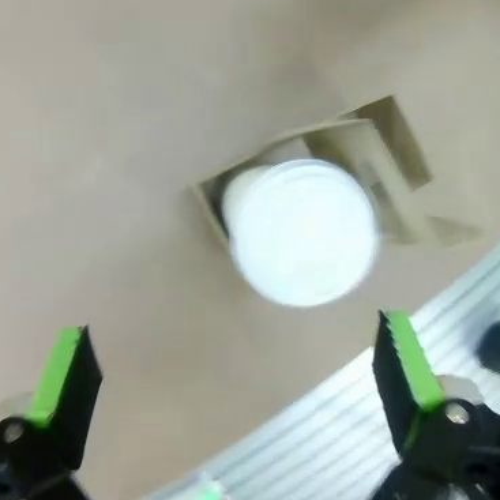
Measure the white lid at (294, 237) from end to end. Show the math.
Actual span ≈ 8.8 cm
Edge pixels: (237, 266), (368, 201)
Apparent span = √((368 − 237)² + (266 − 201)²) = 146 px
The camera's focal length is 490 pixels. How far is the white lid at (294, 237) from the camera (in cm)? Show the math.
Depth = focal length × actual span ÷ apparent span = 490 × 8.8 ÷ 146 = 29.5 cm
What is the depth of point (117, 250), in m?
0.45
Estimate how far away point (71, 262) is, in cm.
44.2
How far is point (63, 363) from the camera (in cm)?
11.8
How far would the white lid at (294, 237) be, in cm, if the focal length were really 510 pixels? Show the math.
Depth = focal length × actual span ÷ apparent span = 510 × 8.8 ÷ 146 = 30.7 cm
